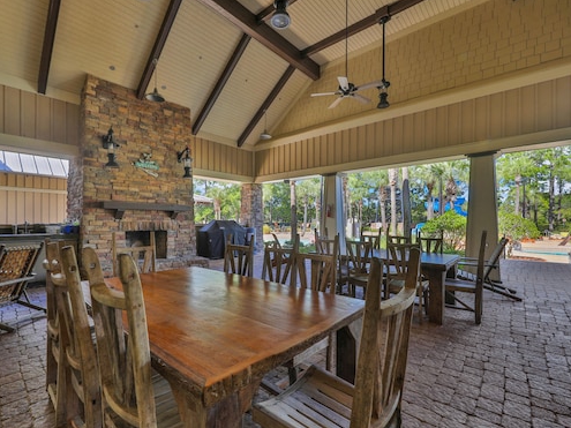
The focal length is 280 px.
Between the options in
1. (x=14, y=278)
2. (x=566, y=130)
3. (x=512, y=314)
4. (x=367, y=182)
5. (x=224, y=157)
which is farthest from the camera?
(x=367, y=182)

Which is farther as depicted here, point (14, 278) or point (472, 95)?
point (472, 95)

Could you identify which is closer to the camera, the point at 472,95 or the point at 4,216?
the point at 472,95

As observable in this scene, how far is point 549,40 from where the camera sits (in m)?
5.36

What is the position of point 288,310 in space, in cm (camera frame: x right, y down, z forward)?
(1, 55, 158)

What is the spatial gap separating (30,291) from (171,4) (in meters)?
5.77

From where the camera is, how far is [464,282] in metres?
4.06

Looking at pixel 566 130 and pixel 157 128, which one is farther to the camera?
pixel 157 128

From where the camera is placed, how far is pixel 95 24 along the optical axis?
5.05 metres

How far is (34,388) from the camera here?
1.99 metres

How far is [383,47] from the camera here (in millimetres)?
6400

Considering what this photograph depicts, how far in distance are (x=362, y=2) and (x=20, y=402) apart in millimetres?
7730

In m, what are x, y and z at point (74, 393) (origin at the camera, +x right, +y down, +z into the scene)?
(-1.30, 1.11, 1.63)

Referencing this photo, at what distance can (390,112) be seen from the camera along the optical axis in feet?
22.7

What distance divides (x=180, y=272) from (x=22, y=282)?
2.17 metres

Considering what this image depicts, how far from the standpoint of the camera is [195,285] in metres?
2.14

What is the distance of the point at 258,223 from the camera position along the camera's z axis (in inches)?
390

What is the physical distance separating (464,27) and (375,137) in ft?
8.60

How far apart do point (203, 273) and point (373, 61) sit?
706 cm

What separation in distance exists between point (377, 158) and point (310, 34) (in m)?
3.32

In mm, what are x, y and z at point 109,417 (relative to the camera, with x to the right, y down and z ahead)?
(-730, 838, 1097)

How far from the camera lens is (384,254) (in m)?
4.72

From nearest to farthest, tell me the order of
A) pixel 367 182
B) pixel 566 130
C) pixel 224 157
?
pixel 566 130 → pixel 224 157 → pixel 367 182
